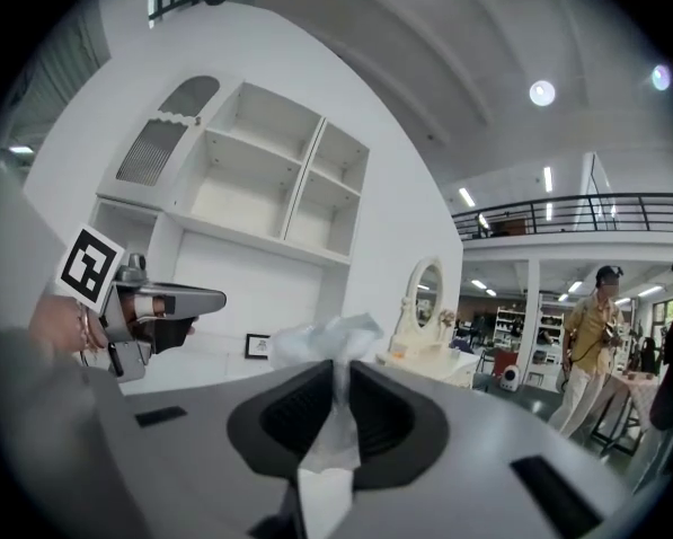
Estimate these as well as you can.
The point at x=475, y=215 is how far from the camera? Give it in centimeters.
346.8 centimeters

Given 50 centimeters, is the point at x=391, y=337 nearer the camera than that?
No

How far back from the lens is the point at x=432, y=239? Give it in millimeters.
1486 millimeters

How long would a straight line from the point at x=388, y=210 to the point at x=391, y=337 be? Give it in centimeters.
94.4 centimeters

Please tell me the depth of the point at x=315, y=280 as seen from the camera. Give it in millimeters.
885 millimeters

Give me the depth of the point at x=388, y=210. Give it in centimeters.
115.4 centimeters

